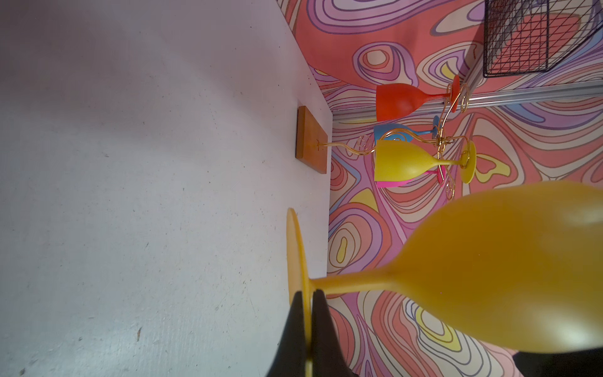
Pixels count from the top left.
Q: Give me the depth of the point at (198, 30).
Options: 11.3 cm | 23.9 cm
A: 23.9 cm
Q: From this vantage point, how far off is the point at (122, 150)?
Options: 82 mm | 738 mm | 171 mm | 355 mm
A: 171 mm
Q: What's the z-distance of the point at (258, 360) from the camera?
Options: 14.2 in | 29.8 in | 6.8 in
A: 14.2 in
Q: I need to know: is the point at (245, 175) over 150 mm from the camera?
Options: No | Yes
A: Yes
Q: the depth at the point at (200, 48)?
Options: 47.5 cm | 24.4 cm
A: 24.4 cm
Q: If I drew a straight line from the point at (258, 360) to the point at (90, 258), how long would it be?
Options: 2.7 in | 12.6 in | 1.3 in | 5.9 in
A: 12.6 in
